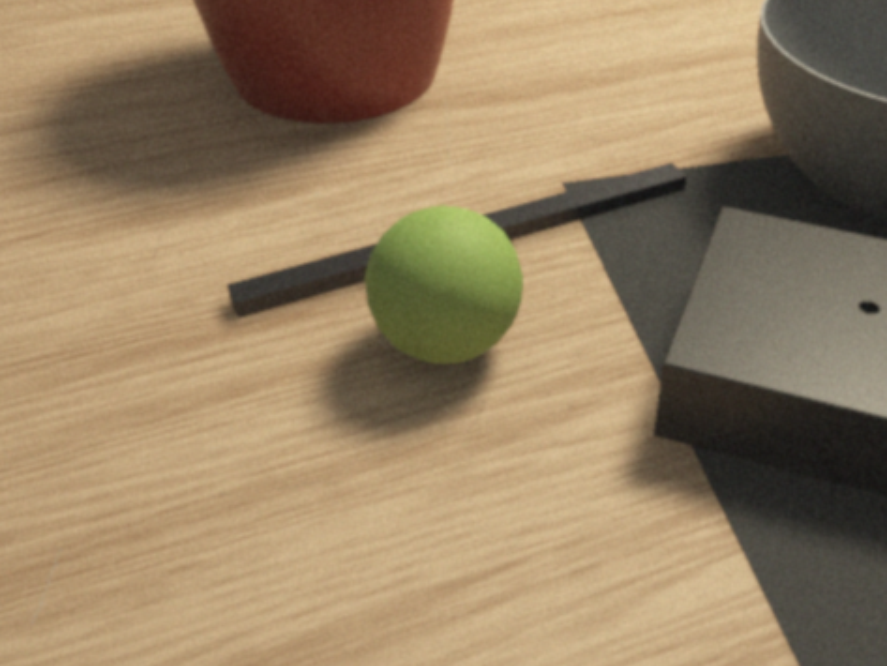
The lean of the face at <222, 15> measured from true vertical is 9°.
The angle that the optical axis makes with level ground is 41°.
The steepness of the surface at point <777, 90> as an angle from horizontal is 80°.
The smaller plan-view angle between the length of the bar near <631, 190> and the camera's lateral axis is 23°.
